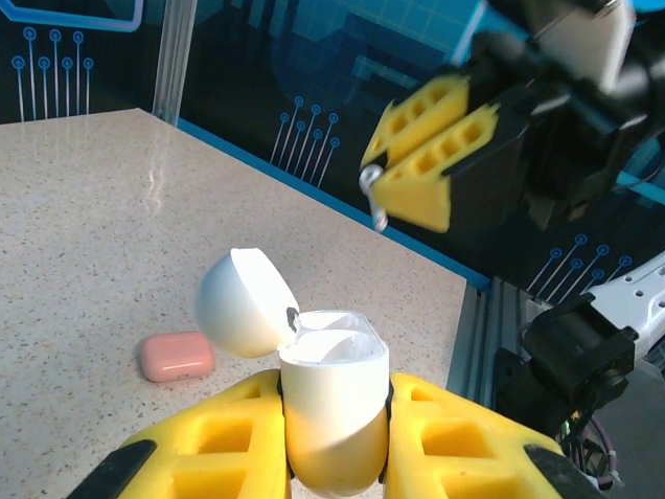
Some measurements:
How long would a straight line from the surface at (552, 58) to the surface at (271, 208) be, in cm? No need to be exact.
Just about 51 cm.
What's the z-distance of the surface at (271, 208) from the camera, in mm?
Close to 649 mm.
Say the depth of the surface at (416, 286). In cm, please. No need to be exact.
Depth: 61 cm.
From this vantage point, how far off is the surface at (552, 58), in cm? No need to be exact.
The depth is 17 cm.
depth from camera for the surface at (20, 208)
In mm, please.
Estimated at 452 mm.
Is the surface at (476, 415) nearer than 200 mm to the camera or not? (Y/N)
Y.
